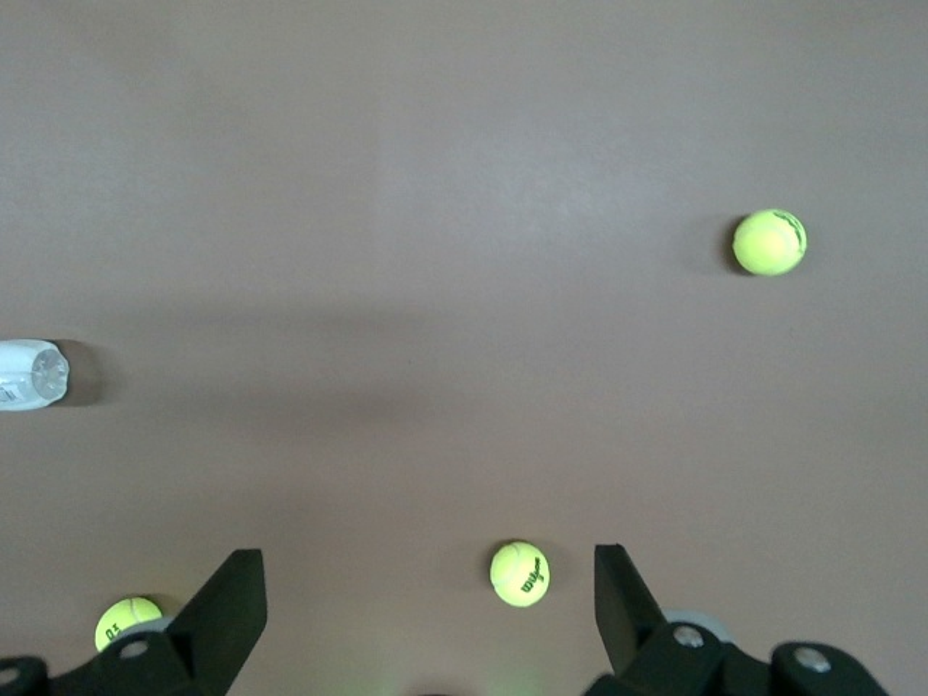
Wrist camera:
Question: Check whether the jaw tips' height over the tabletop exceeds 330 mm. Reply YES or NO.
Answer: YES

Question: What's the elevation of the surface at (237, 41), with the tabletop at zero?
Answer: About 0 mm

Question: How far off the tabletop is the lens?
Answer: About 619 mm

